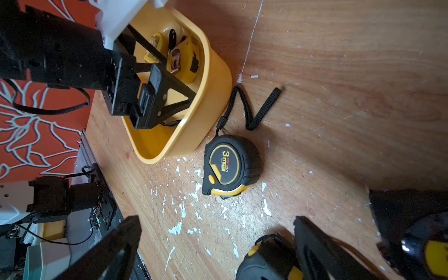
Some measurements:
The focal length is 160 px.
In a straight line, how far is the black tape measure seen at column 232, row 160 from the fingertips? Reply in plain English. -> 6.9 cm in a straight line.
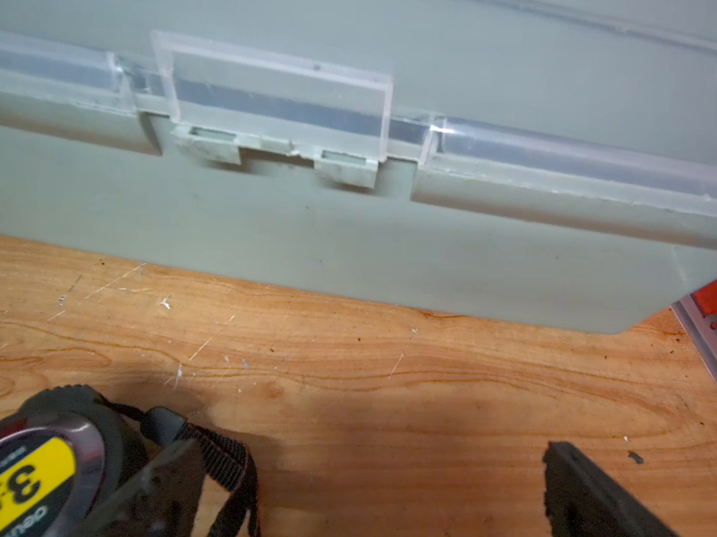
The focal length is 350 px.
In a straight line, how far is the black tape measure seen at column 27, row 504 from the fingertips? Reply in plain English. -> 11.0 cm in a straight line.
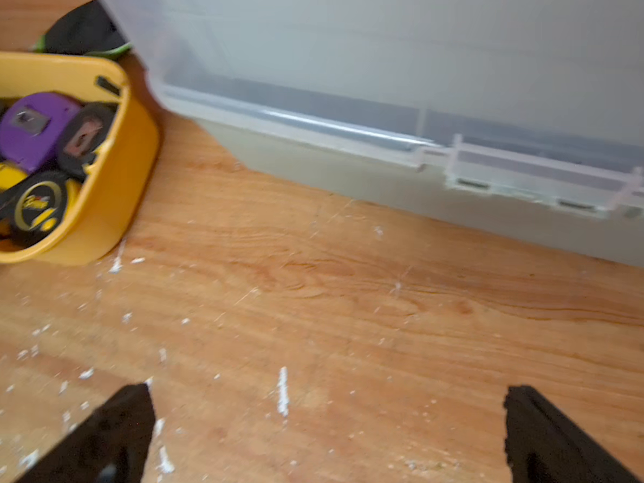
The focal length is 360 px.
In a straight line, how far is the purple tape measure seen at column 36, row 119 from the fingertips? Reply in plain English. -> 39.6 cm in a straight line.
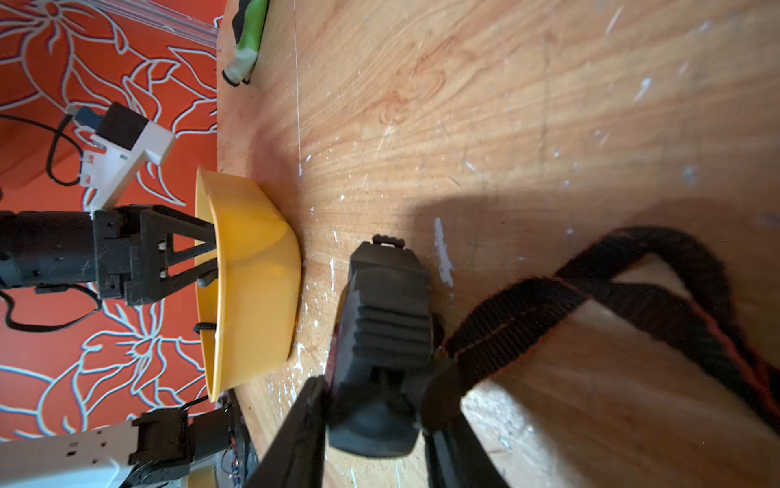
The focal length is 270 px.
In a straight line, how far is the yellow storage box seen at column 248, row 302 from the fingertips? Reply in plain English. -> 15.0 cm in a straight line.
